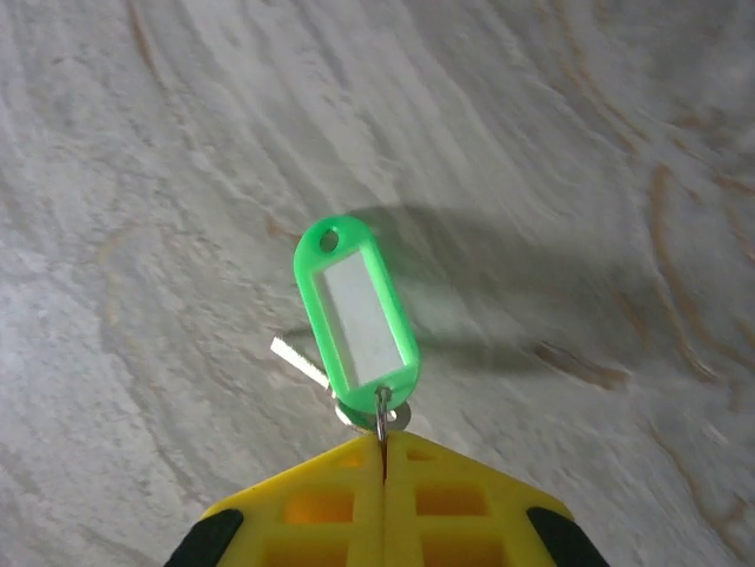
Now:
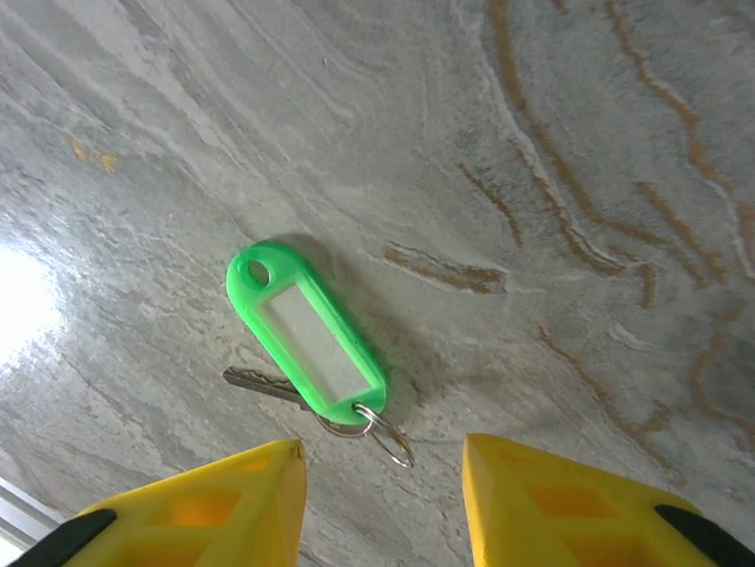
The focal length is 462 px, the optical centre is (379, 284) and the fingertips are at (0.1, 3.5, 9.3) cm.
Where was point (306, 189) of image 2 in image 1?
[480, 289]
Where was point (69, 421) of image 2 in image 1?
[108, 498]
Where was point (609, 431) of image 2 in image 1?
[695, 522]
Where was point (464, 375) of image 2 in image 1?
[578, 463]
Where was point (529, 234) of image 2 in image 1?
[653, 347]
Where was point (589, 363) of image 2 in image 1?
[685, 457]
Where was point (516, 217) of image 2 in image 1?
[645, 333]
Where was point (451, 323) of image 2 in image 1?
[577, 414]
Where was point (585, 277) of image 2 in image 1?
[691, 384]
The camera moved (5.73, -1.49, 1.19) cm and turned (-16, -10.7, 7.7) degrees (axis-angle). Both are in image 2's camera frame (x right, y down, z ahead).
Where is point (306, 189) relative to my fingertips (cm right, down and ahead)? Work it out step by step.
In image 1: (480, 289)
Lens distortion: small
Without the rotation = (480, 289) rotated by (16, 10.7, -7.7) degrees = (573, 131)
Parallax in x = 573 - 306 = 267 px
Pixels from centre = 573 - 379 = 194 px
Depth = (focal length · move right - pixels from centre · move ahead) / parallax = (462 · 5.73 - 194 · 1.19) / 267 = (2647.26 - 230.86) / 267 = 2416.4 / 267 = 9.1 cm
Right of the camera = (x - centre x) · depth / focal length = (306 - 379) · 9.1 / 462 = -1.4 cm
Down from the camera = (y - centre y) · depth / focal length = (189 - 284) · 9.1 / 462 = -1.9 cm
Offset = (right, down, depth) - fingertips = (-1.4, -1.9, 9.1) - (0.1, 3.5, 9.3) = (-1.5, -5.4, -0.2) cm
Between the fingers? no
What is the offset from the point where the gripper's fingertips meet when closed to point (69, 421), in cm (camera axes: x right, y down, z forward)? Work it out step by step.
In image 1: (108, 498)
Lens distortion: small
Without the rotation = (108, 498) rotated by (16, 10.7, -7.7) degrees = (248, 369)
Parallax in x = 248 - 69 = 179 px
Pixels from centre = 248 - 379 = -131 px
Depth = (focal length · move right - pixels from centre · move ahead) / parallax = (462 · 5.73 - (-131) · 1.19) / 179 = (2647.26 - (-155.89)) / 179 = 2803.15 / 179 = 15.7 cm
Right of the camera ≈ -10.7 cm
Down from the camera ≈ 4.7 cm
Offset = (right, down, depth) - fingertips = (-10.7, 4.7, 15.7) - (0.1, 3.5, 9.3) = (-10.8, 1.2, 6.4) cm
Between the fingers? no
